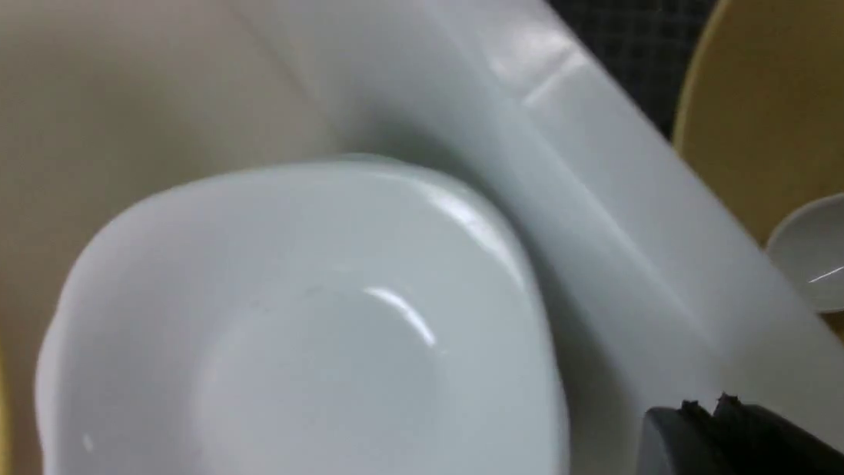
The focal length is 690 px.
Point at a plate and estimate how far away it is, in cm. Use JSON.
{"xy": [302, 400], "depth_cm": 19.7}
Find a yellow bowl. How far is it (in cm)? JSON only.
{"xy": [804, 110], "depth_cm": 25.6}
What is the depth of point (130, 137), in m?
0.291
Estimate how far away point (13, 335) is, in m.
0.281
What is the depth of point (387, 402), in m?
0.193
